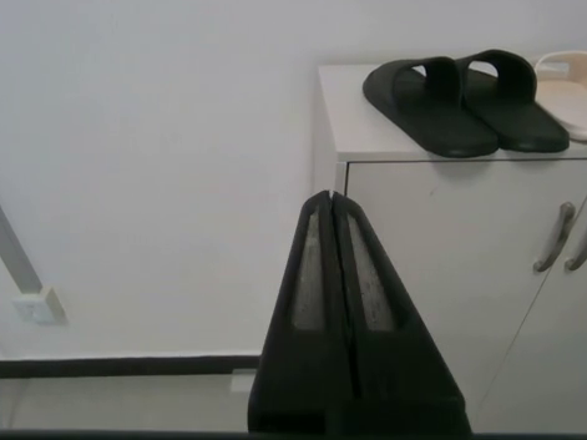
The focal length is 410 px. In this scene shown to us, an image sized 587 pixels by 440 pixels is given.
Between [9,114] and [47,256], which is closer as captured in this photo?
[9,114]

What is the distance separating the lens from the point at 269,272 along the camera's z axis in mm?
875

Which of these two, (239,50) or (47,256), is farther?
(47,256)

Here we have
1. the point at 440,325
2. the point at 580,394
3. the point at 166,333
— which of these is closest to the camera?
the point at 440,325

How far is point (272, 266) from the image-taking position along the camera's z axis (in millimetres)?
865

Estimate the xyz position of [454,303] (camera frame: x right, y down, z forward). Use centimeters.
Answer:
(20.9, 10.9, 52.4)

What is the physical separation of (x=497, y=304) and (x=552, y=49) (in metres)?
0.42

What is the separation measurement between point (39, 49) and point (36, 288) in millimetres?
516

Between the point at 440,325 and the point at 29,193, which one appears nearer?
the point at 440,325

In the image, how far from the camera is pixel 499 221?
44.0cm

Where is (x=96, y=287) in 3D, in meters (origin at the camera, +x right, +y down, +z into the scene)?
(-0.432, 0.147, 0.883)

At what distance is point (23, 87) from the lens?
2.069 feet

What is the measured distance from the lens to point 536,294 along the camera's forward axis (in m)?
0.53

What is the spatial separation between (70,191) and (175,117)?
0.826ft

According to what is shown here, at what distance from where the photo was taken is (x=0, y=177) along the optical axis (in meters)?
0.72

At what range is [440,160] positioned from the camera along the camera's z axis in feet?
1.26

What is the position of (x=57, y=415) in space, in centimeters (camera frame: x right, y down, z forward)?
(-58.3, 48.4, 99.0)

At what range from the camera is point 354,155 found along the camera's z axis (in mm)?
376

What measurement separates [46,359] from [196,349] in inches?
15.05

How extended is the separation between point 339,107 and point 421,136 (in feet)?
0.39

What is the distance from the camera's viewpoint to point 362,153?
0.38 metres

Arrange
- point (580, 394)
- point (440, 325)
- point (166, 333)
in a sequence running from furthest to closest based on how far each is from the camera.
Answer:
point (166, 333)
point (580, 394)
point (440, 325)

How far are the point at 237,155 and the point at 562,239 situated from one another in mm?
498
